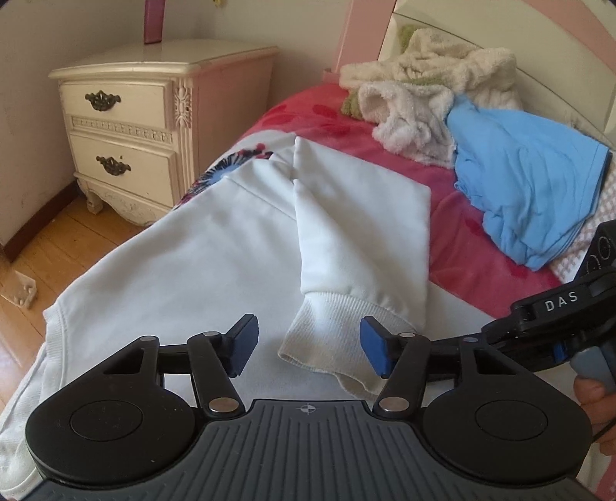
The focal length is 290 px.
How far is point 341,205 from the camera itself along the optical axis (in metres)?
0.268

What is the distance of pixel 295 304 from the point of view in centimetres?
18.8

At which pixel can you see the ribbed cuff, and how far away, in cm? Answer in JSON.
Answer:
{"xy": [327, 339], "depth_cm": 17.1}

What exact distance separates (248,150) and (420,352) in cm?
30.3

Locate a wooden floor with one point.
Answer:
[58, 247]

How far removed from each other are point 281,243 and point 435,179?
272 mm

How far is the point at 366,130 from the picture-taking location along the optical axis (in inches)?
16.35

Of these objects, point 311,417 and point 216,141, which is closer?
point 311,417

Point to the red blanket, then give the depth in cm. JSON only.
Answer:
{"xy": [462, 239], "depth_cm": 30.1}

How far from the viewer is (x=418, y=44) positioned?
44.6 cm

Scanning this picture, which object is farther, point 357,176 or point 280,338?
point 357,176

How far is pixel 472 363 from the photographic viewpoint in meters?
0.075

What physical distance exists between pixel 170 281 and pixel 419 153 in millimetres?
373

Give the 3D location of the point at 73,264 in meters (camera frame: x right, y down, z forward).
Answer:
(-0.747, 0.038, 0.682)

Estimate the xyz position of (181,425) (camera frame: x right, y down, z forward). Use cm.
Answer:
(-2.9, 3.9, 5.2)

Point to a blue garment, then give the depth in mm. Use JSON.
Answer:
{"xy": [531, 185], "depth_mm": 279}

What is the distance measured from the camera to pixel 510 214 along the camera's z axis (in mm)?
289

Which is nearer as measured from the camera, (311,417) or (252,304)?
(311,417)

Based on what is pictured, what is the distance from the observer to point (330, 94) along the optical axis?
49.5 cm

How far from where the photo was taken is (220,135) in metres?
0.602

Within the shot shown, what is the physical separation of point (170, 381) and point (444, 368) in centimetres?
13.7

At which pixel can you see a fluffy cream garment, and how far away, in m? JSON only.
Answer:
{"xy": [424, 89], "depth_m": 0.380}

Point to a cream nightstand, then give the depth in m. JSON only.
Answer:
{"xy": [127, 127], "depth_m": 0.512}
